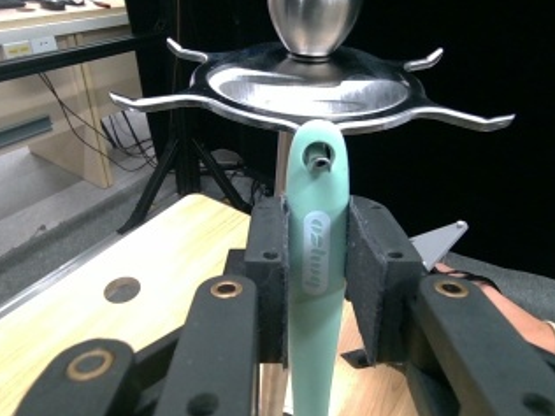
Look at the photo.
<question>Need depth of the spatula handle at 315,260 from the camera.
[A] 11 centimetres
[B] 5 centimetres</question>
<answer>A</answer>
<question>How far does point 44,144 lie from the point of view of this shot?
[A] 90 centimetres
[B] 184 centimetres</question>
<answer>B</answer>
<question>Which is closer to where the photo was taken from, point 245,116 or point 71,257?
[A] point 245,116
[B] point 71,257</question>
<answer>A</answer>
<question>For this image, determine the depth of point 464,355.
[A] 5 centimetres
[B] 10 centimetres</question>
<answer>A</answer>
